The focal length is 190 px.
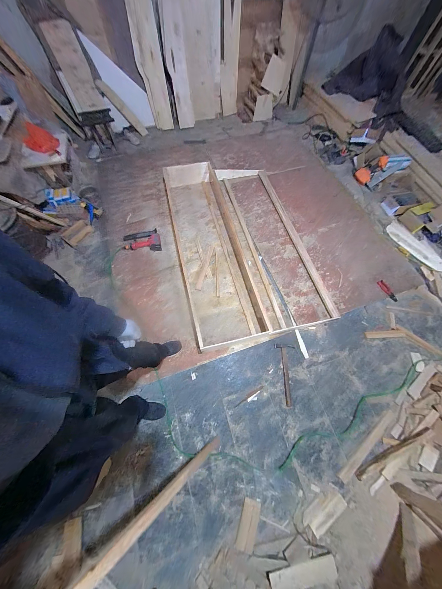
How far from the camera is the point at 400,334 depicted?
4.862 ft

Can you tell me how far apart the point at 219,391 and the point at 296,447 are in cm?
55.9

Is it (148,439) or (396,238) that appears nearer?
(148,439)

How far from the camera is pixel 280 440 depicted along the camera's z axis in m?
1.149

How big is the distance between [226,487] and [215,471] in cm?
9.4

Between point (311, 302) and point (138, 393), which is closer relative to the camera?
point (138, 393)

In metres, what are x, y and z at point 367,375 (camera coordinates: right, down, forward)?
(1.051, 0.582, 1.348)

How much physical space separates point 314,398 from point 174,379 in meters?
0.947

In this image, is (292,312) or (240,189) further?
(240,189)

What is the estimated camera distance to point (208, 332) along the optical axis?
1.347 metres

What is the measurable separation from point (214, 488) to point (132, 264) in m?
1.649

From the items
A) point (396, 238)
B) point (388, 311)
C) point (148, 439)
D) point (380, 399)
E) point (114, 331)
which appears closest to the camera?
point (114, 331)

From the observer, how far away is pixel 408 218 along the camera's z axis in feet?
6.497

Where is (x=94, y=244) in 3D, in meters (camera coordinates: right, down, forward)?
(-1.215, -0.483, 1.803)

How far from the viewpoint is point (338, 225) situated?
1.888m

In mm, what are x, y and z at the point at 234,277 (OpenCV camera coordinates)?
(111, -142, 1575)

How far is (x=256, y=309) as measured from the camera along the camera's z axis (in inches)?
57.17

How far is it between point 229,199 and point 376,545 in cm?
264.1

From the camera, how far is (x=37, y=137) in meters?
1.808

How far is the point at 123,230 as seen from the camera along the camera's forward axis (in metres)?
1.856

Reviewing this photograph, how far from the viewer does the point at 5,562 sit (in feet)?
2.961

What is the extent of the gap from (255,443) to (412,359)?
1.327 meters

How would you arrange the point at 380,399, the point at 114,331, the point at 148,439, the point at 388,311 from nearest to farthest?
1. the point at 114,331
2. the point at 148,439
3. the point at 380,399
4. the point at 388,311
